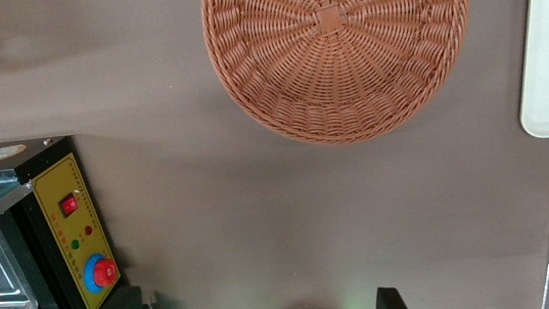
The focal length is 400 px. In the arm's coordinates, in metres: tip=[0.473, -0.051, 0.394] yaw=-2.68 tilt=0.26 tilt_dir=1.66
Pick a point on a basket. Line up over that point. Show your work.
Basket: at (334, 23)
Going straight down, the gripper lands at: (309, 88)
Error right in the picture ≈ 0.030 m
Error up in the picture ≈ 0.081 m
Picture right, in the arm's axes = (cos(yaw), sin(yaw)) = (cos(-2.68), sin(-2.68)) = (-0.895, -0.445)
Picture up, in the arm's axes = (-sin(yaw), cos(yaw)) = (0.445, -0.895)
Move = error right × picture right + error up × picture up = 0.030 × (-0.895, -0.445) + 0.081 × (0.445, -0.895) = (0.009, -0.086) m
Target = tip + move = (0.473, -0.051) + (0.009, -0.086) = (0.482, -0.137) m
Length of the move = √(0.009² + (-0.086)²) = 0.086 m
Lined up already (within 0.02 m)? 0.086 ≥ 0.02, so no
